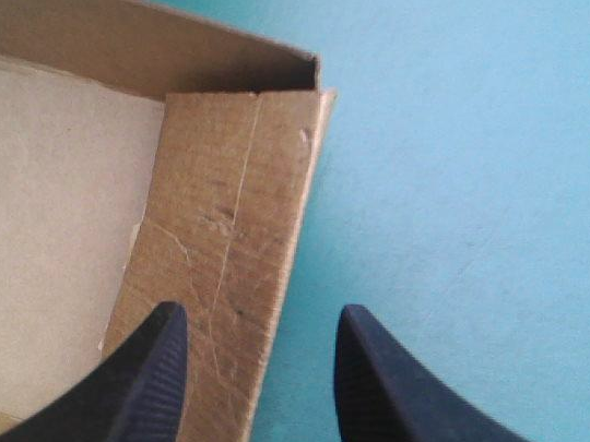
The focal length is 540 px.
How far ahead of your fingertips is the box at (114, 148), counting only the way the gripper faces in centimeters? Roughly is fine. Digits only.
17

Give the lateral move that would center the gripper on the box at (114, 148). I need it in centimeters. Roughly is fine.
left 7

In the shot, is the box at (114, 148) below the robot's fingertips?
no

